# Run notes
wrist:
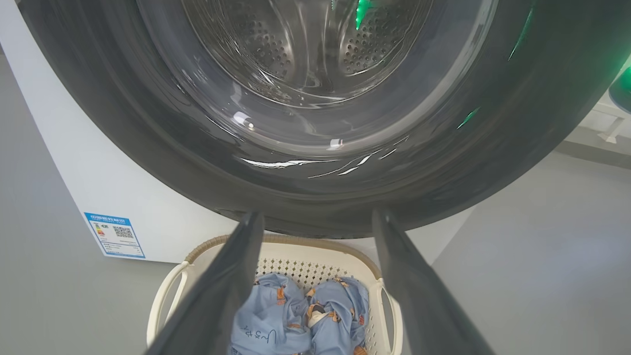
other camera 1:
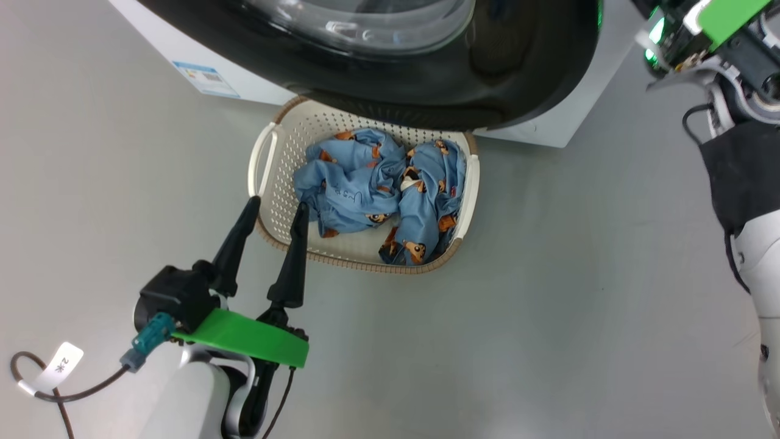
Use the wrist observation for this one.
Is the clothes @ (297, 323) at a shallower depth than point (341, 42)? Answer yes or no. no
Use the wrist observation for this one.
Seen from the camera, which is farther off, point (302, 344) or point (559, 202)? Point (559, 202) sits farther back.
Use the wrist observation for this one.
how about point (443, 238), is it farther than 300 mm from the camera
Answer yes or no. yes
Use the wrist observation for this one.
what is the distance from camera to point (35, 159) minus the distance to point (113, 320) 214 mm more distance.
